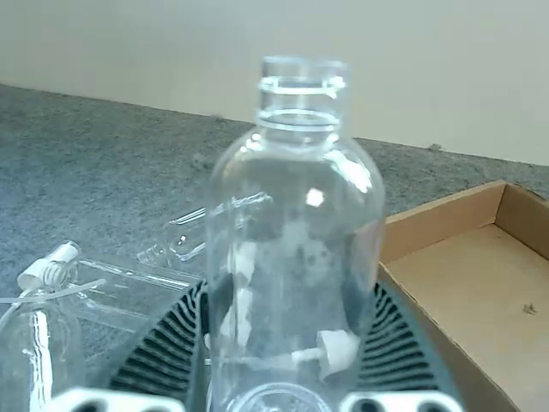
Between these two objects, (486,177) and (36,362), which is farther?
(486,177)

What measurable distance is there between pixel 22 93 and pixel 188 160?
34.8 cm

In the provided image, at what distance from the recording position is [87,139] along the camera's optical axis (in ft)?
1.51

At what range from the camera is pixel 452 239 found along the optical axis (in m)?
0.32

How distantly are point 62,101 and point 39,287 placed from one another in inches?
15.17

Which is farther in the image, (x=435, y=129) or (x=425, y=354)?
(x=435, y=129)

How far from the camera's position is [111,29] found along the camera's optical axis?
494 mm

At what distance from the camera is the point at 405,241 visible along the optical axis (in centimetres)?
29.1

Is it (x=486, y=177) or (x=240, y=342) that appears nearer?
(x=240, y=342)

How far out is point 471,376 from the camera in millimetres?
191

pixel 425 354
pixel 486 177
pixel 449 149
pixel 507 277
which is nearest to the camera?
pixel 425 354

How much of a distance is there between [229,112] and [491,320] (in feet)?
1.25

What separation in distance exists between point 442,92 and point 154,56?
0.35 metres

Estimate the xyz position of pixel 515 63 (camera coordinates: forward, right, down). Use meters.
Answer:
(0.373, 0.221, -0.137)

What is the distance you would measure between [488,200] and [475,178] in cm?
8.7

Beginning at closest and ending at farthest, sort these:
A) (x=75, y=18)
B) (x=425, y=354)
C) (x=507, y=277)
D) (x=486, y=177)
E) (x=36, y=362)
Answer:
1. (x=425, y=354)
2. (x=36, y=362)
3. (x=507, y=277)
4. (x=486, y=177)
5. (x=75, y=18)

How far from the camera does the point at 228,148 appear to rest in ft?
1.38

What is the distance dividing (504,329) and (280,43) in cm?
35.2

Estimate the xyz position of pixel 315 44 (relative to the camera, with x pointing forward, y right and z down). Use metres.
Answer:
(0.422, 0.032, -0.176)

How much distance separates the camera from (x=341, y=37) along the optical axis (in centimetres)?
41.0

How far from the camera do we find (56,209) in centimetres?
35.1

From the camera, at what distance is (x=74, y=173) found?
0.40m

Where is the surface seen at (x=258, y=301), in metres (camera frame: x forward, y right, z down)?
(0.111, -0.008, 0.027)
